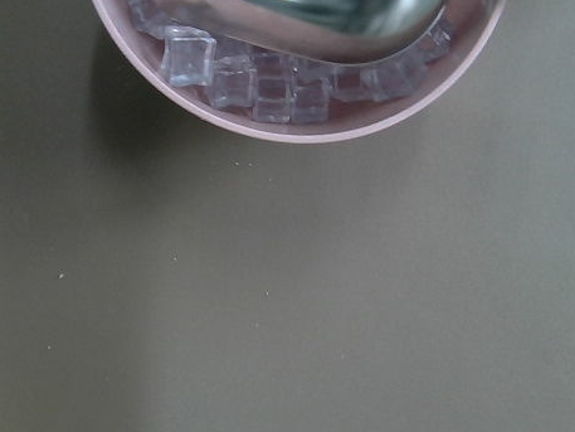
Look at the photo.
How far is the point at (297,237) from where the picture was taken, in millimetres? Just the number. 362
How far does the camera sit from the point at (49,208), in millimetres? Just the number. 342
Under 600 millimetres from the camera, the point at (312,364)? Yes.
